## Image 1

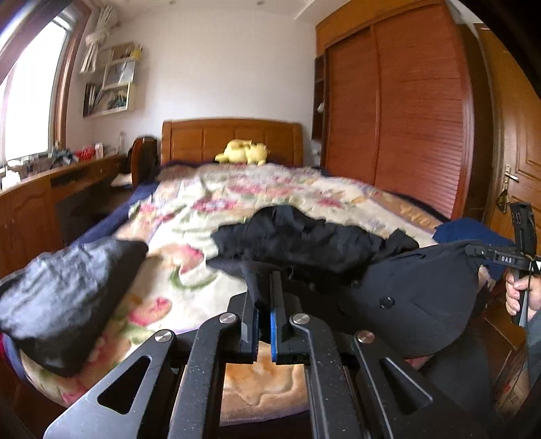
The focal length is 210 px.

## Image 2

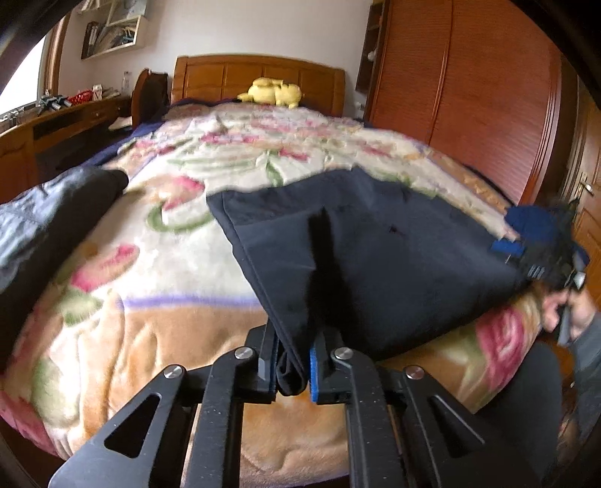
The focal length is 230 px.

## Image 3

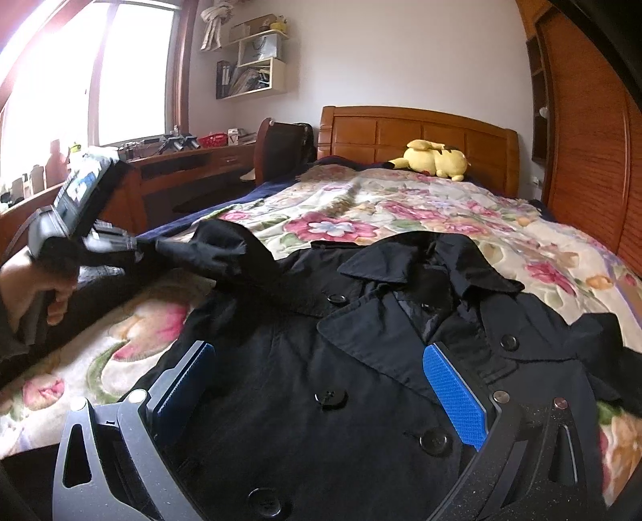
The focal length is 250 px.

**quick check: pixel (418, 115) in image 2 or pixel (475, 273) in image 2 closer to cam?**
I'd say pixel (475, 273) in image 2.

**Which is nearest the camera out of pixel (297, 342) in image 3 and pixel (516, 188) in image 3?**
Pixel (297, 342) in image 3 is nearer.

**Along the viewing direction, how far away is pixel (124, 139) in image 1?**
About 159.1 cm.

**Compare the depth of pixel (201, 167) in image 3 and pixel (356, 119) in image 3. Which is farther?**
Pixel (356, 119) in image 3 is more distant.

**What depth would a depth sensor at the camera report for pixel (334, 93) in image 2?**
Approximately 158.7 cm.

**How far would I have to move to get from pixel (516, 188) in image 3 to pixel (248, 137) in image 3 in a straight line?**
199.2 cm or so.

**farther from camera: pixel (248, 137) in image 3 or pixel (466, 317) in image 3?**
Pixel (248, 137) in image 3 is farther.

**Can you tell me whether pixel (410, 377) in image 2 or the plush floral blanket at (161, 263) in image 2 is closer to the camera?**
The nearer one is pixel (410, 377) in image 2.

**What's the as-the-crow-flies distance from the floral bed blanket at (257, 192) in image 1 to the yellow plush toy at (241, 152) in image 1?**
Approximately 77.6 cm.

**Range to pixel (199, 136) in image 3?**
Around 149.5 cm.

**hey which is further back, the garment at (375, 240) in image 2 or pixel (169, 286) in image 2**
I'd go with the garment at (375, 240) in image 2.

